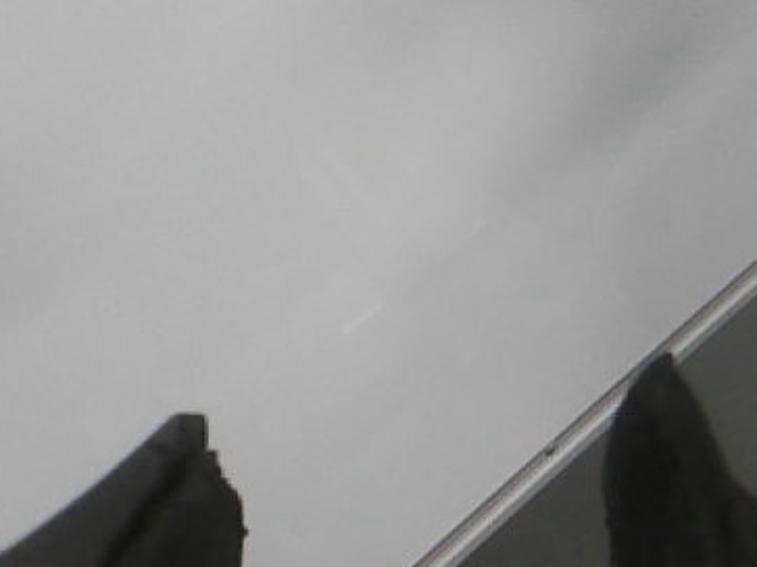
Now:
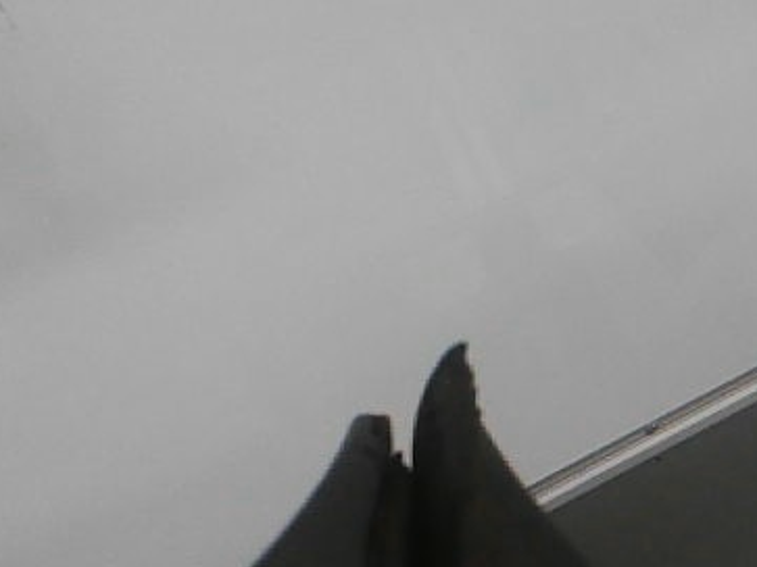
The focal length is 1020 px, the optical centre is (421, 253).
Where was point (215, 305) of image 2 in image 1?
[104, 457]
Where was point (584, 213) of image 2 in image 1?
[438, 279]
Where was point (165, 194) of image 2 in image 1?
[28, 371]
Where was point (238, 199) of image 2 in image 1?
[101, 356]
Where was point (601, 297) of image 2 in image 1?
[472, 347]
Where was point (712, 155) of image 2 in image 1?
[542, 196]
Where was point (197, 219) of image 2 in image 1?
[65, 385]
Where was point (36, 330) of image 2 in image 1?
out of view
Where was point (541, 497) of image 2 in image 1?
[462, 539]
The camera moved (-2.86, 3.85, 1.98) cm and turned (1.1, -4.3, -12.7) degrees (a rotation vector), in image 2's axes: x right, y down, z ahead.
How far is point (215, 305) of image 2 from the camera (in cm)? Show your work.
Same point in image 1: (104, 457)
Lens distortion: small
Without the rotation = (104, 457) rotated by (-1.1, 4.3, 12.7) degrees = (146, 408)
Disparity in y = 408 - 305 = 103 px
Pixels from centre = 408 - 253 = 155 px
Depth = (focal length · move down - pixels from centre · move ahead) / disparity = (1020 · 3.85 - 155 · 1.98) / 103 = (3927 - 306.9) / 103 = 3620.1 / 103 = 35.1 cm
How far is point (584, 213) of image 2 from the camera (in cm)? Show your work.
Same point in image 1: (438, 279)
Lens distortion: small
Without the rotation = (438, 279) rotated by (-1.1, 4.3, 12.7) degrees = (506, 310)
Disparity in y = 310 - 213 = 97 px
Pixels from centre = 310 - 253 = 57 px
Depth = (focal length · move down - pixels from centre · move ahead) / disparity = (1020 · 3.85 - 57 · 1.98) / 97 = (3927 - 112.86) / 97 = 3814.14 / 97 = 39.3 cm
